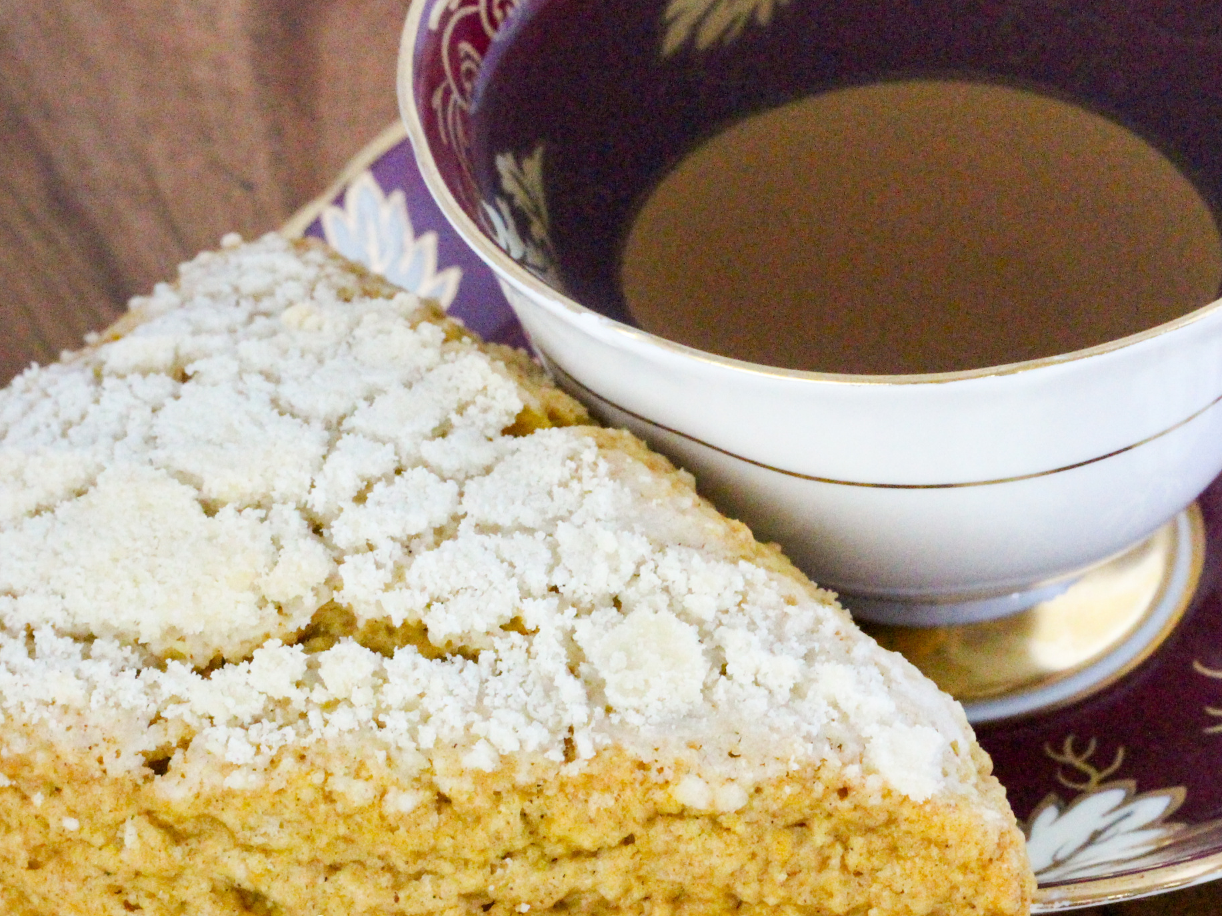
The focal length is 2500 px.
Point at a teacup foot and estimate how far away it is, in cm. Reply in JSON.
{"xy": [1063, 629], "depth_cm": 24.4}
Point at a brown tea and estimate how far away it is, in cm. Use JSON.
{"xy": [917, 233], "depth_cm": 23.9}
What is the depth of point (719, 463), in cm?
21.9
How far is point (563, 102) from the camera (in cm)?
25.0
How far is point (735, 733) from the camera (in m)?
0.197
